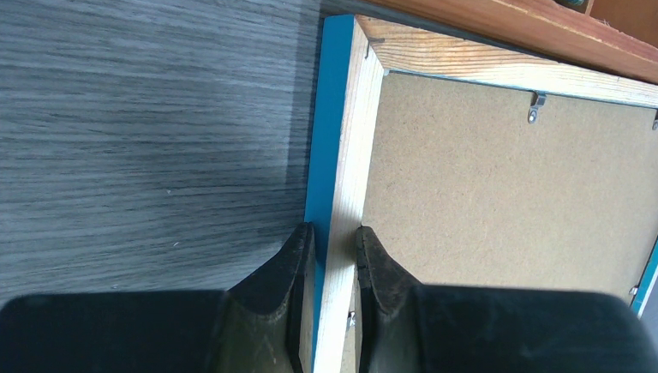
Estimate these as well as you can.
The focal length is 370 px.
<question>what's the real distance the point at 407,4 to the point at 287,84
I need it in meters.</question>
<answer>They're about 0.050 meters apart.</answer>
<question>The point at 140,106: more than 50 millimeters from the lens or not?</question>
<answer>Yes</answer>
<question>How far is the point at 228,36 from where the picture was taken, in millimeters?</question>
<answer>115 millimeters, roughly.</answer>
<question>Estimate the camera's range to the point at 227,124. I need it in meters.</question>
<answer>Roughly 0.123 meters.</answer>
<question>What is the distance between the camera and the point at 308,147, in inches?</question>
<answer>I'd say 5.6 inches.</answer>
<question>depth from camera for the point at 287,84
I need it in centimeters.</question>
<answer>The point at 287,84 sits about 12.9 centimeters away.</answer>
